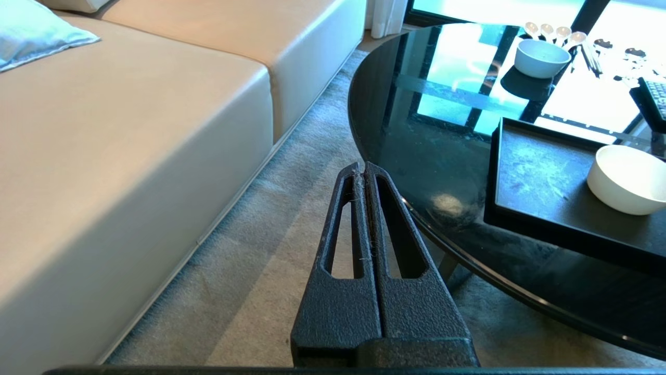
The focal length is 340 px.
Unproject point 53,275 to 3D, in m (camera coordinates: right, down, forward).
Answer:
(-0.361, 0.105, 0.437)

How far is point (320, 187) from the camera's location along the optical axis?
1121 mm

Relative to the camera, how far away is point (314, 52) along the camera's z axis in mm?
1036

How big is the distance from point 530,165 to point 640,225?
6.58 inches

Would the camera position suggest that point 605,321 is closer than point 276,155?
Yes

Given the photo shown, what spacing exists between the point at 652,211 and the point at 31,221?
867 mm

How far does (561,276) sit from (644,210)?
18.7cm

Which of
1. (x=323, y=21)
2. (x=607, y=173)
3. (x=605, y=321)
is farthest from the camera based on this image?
(x=323, y=21)

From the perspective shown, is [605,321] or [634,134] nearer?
[605,321]

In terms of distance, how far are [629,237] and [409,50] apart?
2.026 ft

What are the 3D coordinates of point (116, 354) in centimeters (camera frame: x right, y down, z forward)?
(-47.4, 35.2, 74.2)

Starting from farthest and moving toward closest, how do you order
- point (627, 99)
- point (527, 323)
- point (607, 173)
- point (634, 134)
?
1. point (527, 323)
2. point (627, 99)
3. point (634, 134)
4. point (607, 173)

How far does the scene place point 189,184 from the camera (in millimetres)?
659

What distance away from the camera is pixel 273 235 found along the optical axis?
990 mm

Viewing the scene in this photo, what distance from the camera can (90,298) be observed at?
515 mm

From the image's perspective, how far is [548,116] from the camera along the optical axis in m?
0.69

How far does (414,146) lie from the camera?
1.950 ft

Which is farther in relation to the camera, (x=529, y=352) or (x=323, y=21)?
(x=323, y=21)

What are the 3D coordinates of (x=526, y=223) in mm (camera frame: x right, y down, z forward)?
(275, 40, 476)

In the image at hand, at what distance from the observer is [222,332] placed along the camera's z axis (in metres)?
0.79

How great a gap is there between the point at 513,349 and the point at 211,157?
822 mm

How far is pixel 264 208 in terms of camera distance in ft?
3.48

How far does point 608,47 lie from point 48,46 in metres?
1.40
